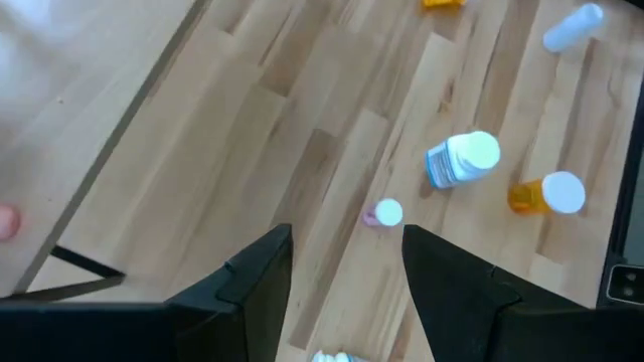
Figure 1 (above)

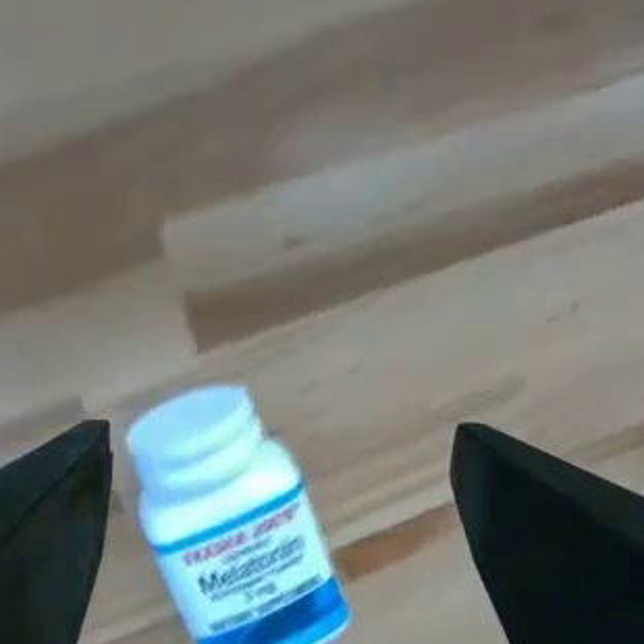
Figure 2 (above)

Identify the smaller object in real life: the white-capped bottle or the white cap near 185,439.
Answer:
the white cap
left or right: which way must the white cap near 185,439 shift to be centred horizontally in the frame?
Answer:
right
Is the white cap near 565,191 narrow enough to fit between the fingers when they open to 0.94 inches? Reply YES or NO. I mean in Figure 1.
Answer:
NO
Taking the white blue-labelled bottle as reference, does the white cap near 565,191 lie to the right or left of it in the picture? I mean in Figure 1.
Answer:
right
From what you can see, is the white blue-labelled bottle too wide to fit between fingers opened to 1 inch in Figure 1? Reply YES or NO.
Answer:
YES
